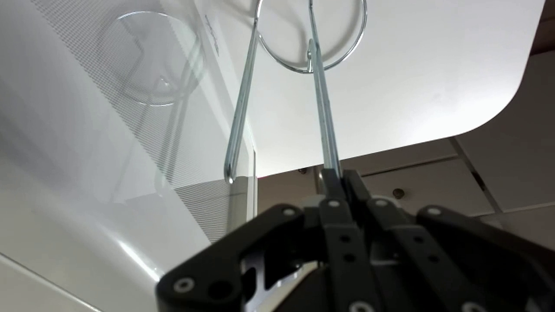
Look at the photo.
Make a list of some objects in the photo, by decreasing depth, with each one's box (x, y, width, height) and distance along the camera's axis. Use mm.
white drawer cabinet: [258, 168, 59, 46], 986 mm
white drawer cabinet: [341, 139, 116, 36], 916 mm
white drawer cabinet: [457, 52, 98, 159], 851 mm
white drawer cabinet: [362, 159, 131, 57], 831 mm
white drawer cabinet: [498, 206, 57, 44], 725 mm
white drawer cabinet: [0, 255, 99, 57], 134 mm

